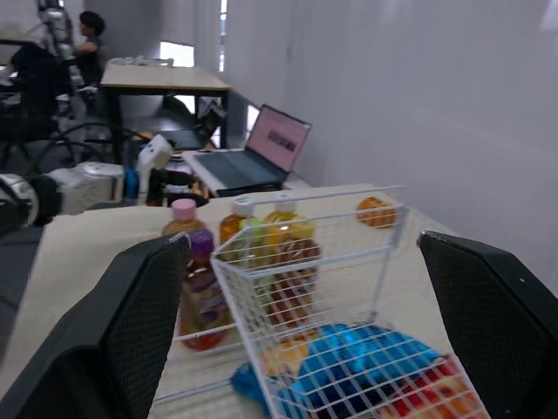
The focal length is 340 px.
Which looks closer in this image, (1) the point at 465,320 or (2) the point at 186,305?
(1) the point at 465,320

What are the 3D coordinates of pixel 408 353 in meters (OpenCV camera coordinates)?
(0.123, 0.136, 0.325)

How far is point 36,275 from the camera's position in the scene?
49.8 cm

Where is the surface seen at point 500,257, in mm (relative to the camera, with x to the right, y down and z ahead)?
(48, 10, 74)

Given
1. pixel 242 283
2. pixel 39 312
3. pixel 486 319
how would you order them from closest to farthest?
pixel 486 319 < pixel 242 283 < pixel 39 312

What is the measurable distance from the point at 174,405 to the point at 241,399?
0.229 ft

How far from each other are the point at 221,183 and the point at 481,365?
1105 millimetres

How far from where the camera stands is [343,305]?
1.676 feet

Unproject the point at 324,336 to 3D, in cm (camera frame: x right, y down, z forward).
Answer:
(4.2, 11.9, 32.3)

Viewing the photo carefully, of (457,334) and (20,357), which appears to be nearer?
(457,334)

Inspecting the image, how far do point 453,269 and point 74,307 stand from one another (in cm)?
8.5

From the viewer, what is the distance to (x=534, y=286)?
66 mm

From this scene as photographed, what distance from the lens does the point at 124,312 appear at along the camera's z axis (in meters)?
0.061

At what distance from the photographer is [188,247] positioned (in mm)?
103

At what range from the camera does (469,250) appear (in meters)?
0.078

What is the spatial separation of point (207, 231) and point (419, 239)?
0.969 feet

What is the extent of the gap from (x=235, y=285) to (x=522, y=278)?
0.818 ft

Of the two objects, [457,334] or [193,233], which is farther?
[193,233]

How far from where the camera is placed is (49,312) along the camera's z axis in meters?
0.448

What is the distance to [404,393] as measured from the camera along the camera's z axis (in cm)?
30.1

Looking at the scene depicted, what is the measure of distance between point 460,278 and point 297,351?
0.256 m

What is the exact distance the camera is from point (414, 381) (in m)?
0.309

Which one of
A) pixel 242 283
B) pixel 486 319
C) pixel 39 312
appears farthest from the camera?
pixel 39 312
